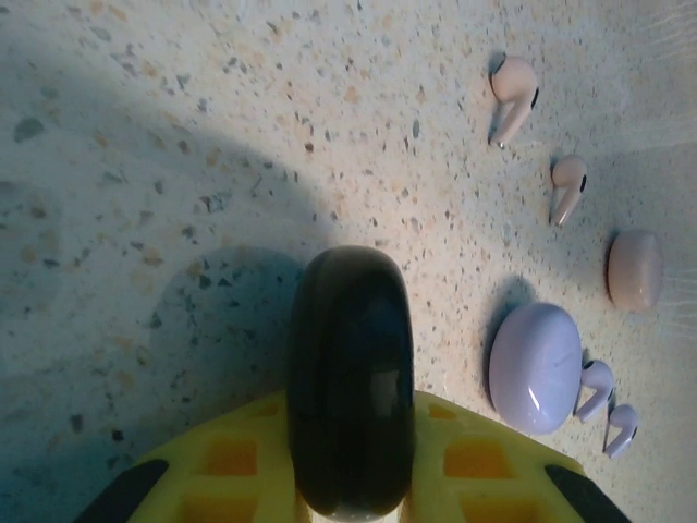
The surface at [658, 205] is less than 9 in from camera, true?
No
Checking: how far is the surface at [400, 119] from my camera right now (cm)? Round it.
12 cm.
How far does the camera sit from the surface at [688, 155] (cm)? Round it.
Maybe 40 cm.
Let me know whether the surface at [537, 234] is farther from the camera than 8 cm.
Yes
